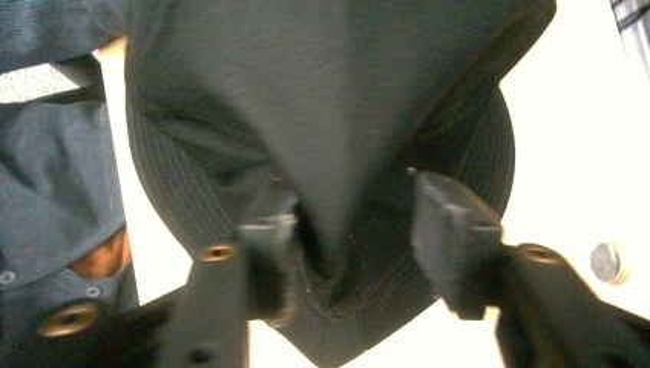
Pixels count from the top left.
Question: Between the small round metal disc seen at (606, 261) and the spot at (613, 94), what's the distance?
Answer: 19.6 cm

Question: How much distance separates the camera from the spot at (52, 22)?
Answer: 33.0 cm

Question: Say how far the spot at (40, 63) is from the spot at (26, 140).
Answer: 9.1 cm

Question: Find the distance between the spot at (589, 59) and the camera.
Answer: 39.4 cm

